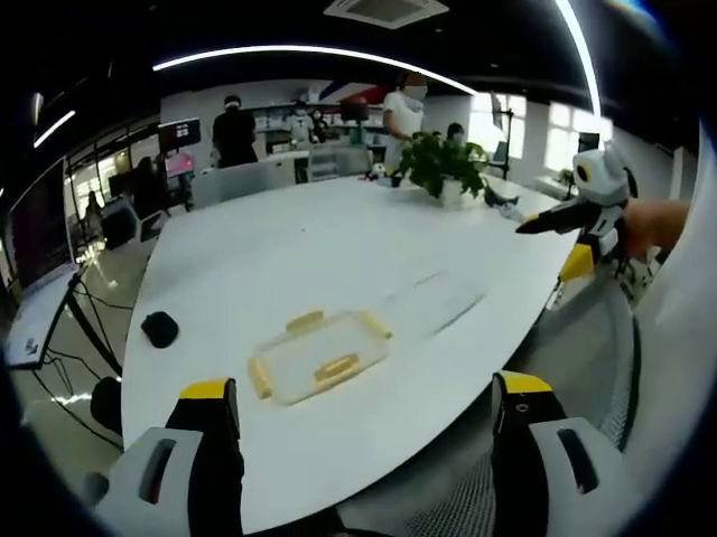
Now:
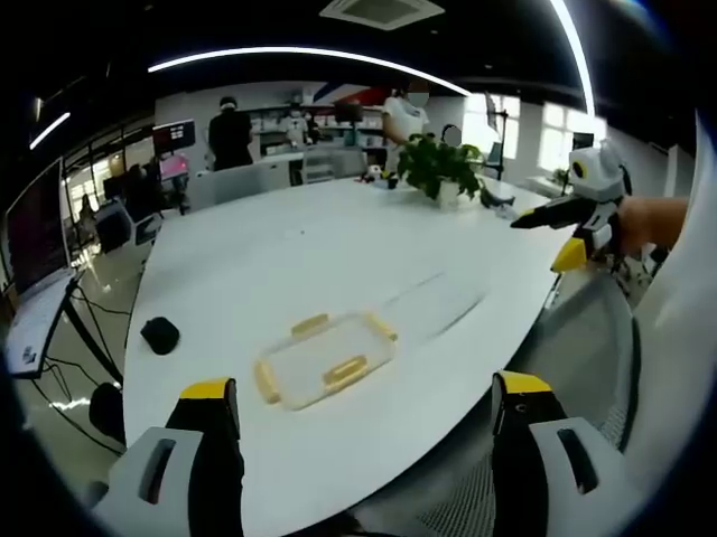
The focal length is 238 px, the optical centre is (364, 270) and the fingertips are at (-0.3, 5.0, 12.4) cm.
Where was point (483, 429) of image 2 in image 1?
[481, 427]
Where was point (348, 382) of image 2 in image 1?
[341, 379]
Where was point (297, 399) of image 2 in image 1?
[289, 395]
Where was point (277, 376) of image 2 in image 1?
[270, 372]
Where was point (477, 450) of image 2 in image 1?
[475, 448]
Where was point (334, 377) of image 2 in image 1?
[325, 374]
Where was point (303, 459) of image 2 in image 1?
[293, 454]
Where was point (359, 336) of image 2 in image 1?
[352, 334]
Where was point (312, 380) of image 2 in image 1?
[303, 377]
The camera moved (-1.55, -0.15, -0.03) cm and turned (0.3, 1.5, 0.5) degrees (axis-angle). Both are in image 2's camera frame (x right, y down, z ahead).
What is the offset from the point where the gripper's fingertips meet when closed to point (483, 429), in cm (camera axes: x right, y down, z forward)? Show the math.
Same point in image 1: (481, 427)
Lens distortion: too large to triangulate
Estimated depth ≈ 21.5 cm
Right of the camera ≈ 14.5 cm
Down from the camera ≈ 19.4 cm
Offset = (right, down, depth) - fingertips = (14.5, 19.4, 21.5) - (-0.3, 5.0, 12.4) = (14.8, 14.4, 9.1) cm
Is that point where the fingertips would close? no
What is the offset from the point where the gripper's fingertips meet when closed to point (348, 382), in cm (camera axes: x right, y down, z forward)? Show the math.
Same point in image 1: (341, 379)
Lens distortion: too large to triangulate
Estimated depth ≈ 27.3 cm
Right of the camera ≈ -1.9 cm
Down from the camera ≈ 13.9 cm
Offset = (right, down, depth) - fingertips = (-1.9, 13.9, 27.3) - (-0.3, 5.0, 12.4) = (-1.6, 8.9, 14.9) cm
Is that point where the fingertips would close? no
